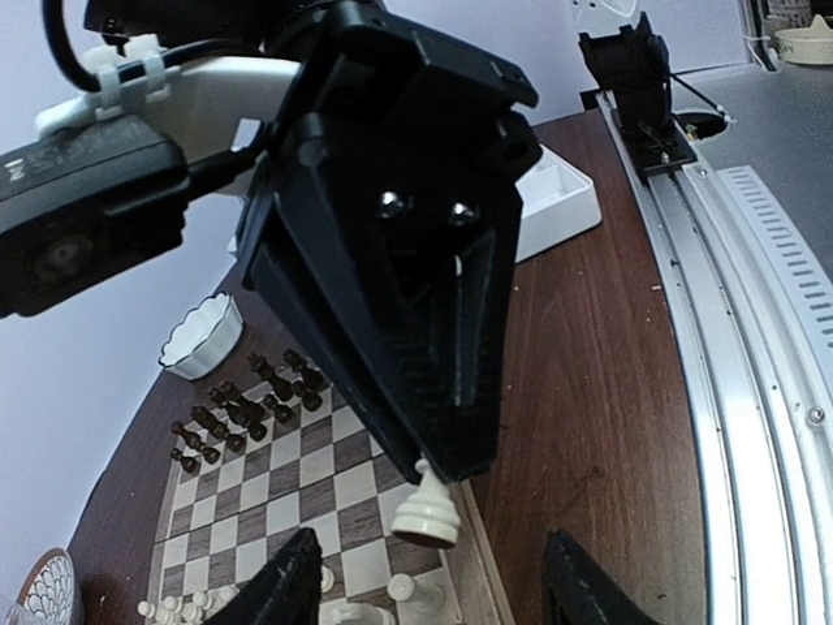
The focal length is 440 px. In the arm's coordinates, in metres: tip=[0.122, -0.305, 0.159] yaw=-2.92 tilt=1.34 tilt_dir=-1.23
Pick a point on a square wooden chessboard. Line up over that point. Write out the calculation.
Square wooden chessboard: at (319, 474)
Where the gripper would land: (433, 553)
Gap right in the picture ≈ -0.144 m
Gap up in the picture ≈ 0.117 m
Picture right, in the arm's axes = (cos(yaw), sin(yaw)) = (cos(-2.92), sin(-2.92)) = (-0.976, -0.220)
Picture up, in the arm's axes = (-sin(yaw), cos(yaw)) = (0.220, -0.976)
Move = gap right · picture right + gap up · picture up = -0.144 · (-0.976, -0.220) + 0.117 · (0.220, -0.976) = (0.166, -0.083) m
Target = tip + move = (0.122, -0.305) + (0.166, -0.083) = (0.288, -0.388) m
Length of the move = √(0.166² + (-0.083)²) = 0.186 m
Lined up already (within 0.02 m)? 0.186 ≥ 0.02, so no
